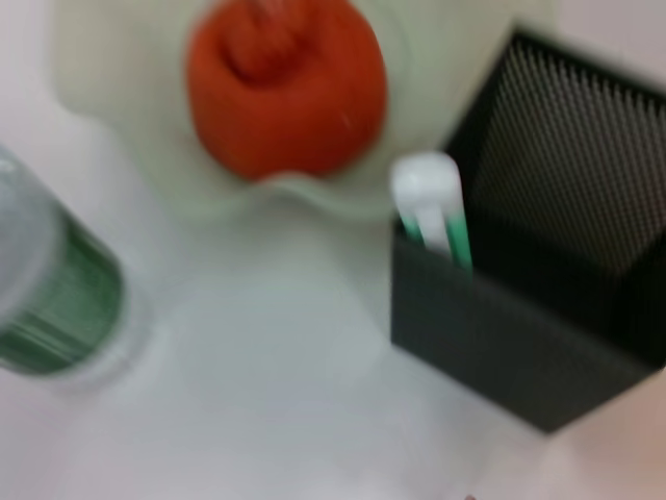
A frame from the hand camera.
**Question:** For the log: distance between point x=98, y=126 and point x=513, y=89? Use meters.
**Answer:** 0.208 m

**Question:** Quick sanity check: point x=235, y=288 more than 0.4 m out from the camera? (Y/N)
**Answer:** N

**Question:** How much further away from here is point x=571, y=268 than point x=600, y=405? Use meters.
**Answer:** 0.079 m

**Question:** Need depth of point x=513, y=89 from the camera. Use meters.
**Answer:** 0.195 m

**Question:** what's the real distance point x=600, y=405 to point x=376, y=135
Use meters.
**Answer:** 0.146 m

